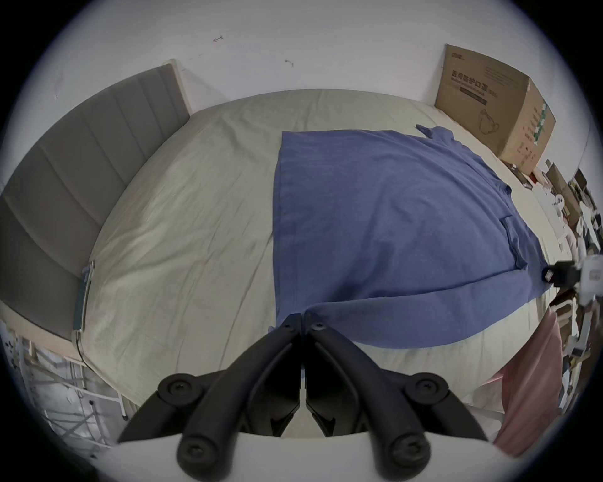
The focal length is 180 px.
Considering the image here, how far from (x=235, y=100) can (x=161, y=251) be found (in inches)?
35.99

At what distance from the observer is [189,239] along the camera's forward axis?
0.769ft

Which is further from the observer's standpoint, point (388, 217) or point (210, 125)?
point (210, 125)

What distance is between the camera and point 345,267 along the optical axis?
194 mm

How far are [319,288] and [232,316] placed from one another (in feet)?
0.329

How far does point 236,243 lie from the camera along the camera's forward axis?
225mm

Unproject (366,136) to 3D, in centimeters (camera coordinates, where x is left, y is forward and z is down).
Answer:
(-15.7, 36.5, -25.4)

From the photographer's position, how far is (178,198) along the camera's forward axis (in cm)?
29.0

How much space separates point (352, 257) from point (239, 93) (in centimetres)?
105.3

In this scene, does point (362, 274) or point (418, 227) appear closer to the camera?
point (362, 274)

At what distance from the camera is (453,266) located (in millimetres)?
185

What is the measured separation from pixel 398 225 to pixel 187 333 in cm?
30.4

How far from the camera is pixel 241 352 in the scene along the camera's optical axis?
154 mm

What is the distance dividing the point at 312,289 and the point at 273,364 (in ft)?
0.405

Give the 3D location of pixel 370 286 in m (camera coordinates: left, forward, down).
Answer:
(-0.075, 0.181, 0.049)

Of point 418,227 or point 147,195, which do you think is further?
point 147,195

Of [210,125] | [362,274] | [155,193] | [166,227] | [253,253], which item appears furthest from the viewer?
[210,125]

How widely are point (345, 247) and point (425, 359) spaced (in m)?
0.162

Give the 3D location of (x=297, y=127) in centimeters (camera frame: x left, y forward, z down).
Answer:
(1.2, 40.5, -29.7)

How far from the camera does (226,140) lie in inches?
15.72

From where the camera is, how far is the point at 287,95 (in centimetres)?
64.4

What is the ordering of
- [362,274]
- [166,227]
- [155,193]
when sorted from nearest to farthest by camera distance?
[362,274], [166,227], [155,193]

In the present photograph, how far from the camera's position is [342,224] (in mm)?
228
